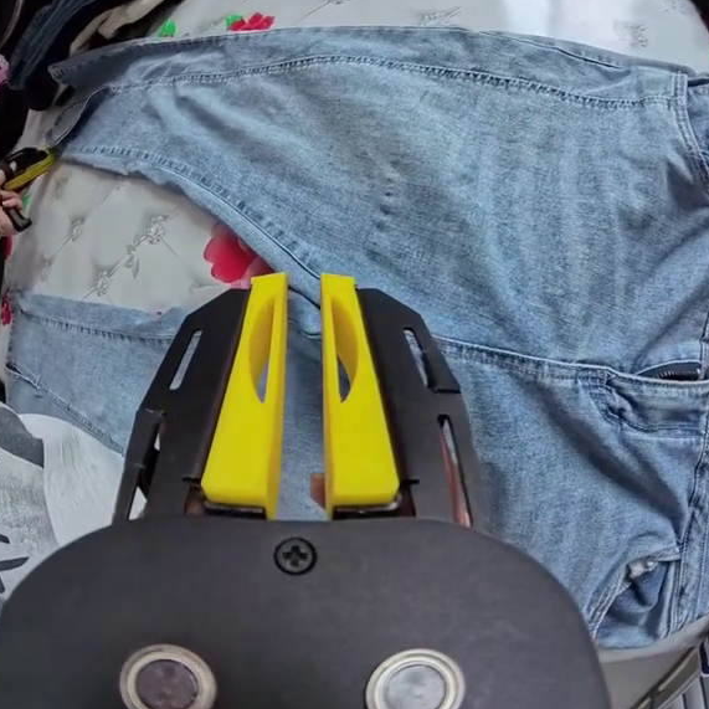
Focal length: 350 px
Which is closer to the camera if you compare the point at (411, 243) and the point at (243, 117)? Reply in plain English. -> Going with the point at (411, 243).
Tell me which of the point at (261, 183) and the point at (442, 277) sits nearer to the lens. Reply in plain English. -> Going with the point at (442, 277).
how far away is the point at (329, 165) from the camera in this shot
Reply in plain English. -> About 31.2 cm from the camera.
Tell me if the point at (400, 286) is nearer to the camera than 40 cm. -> Yes
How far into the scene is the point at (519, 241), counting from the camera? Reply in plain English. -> Its depth is about 25.3 cm.
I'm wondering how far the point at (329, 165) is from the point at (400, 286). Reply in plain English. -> I get 14.6 cm.
